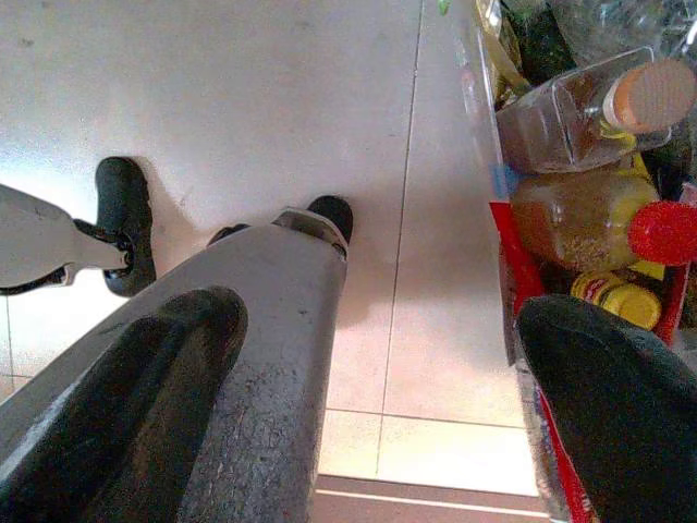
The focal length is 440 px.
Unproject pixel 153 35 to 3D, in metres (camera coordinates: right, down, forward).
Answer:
(-0.259, -0.293, 0.579)

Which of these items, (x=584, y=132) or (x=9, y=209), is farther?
(x=9, y=209)

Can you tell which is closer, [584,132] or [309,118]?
[584,132]

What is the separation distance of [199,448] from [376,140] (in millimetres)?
547

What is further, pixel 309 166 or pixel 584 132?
pixel 309 166

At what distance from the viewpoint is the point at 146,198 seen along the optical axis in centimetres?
62.3

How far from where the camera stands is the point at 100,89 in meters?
0.60

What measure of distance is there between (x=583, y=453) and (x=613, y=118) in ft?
0.70

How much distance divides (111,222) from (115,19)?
0.27 meters

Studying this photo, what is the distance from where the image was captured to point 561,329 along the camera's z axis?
0.09 metres

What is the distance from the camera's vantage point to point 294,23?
0.57m

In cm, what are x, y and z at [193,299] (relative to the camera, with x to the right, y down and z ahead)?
(-3.2, 0.9, 9.1)

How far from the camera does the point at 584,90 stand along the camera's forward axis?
26.9cm

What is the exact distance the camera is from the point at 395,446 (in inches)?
27.82

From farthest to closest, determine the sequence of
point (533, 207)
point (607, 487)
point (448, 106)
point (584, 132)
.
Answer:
point (448, 106)
point (533, 207)
point (584, 132)
point (607, 487)

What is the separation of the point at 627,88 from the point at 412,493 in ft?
2.23

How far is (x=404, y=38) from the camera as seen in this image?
0.56 m

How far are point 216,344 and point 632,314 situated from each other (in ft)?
0.91

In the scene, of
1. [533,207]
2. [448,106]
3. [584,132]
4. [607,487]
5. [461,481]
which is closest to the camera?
[607,487]

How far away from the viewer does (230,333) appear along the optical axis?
0.317 ft

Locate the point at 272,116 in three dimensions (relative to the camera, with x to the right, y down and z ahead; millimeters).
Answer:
(-103, -191, 594)

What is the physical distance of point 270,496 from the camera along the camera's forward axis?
8.9 cm
